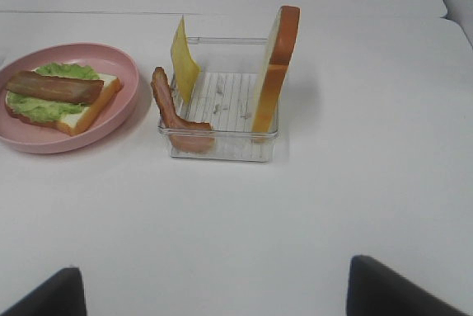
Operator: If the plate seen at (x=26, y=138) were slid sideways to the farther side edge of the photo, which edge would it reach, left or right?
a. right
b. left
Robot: a
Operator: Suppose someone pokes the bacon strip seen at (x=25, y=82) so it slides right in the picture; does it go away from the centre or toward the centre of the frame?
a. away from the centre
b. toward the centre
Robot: b
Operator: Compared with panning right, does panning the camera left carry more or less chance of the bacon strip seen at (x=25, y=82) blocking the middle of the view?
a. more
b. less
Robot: a
